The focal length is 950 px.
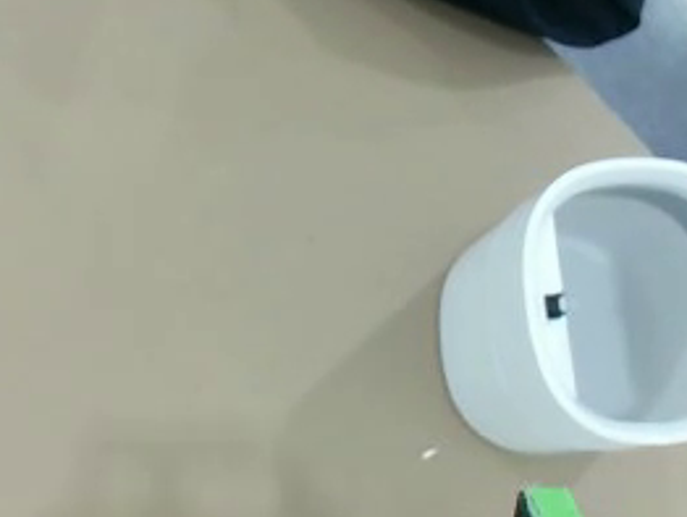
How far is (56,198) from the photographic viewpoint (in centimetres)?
51.8

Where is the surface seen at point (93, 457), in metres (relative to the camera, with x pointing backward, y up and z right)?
(-0.491, -0.106, -0.134)

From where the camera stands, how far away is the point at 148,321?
1.681ft

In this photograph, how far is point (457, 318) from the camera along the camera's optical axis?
0.509m

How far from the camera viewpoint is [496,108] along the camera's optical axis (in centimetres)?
57.9

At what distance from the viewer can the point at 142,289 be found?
51.6cm

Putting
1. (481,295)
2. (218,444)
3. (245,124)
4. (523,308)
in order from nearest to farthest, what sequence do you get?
1. (523,308)
2. (481,295)
3. (218,444)
4. (245,124)

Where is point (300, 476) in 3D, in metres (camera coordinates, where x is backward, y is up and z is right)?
(-0.509, -0.118, -0.023)

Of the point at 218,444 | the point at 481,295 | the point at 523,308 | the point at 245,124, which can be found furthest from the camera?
the point at 245,124

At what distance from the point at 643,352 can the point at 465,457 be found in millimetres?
120

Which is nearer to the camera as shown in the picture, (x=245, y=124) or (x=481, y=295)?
(x=481, y=295)

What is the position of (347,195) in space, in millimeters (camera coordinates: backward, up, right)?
(-549, 36, 2)

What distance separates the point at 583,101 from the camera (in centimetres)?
59.3

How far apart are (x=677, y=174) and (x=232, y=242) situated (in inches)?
9.55

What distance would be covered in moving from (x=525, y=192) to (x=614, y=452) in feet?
0.540

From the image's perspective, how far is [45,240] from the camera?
1.679 feet

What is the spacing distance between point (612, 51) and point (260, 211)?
51.24 inches

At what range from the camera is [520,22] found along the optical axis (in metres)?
0.561

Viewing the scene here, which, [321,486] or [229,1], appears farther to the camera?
[229,1]

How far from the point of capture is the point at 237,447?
0.506 m

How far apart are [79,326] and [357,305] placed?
0.155 meters

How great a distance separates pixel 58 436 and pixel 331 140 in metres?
0.228
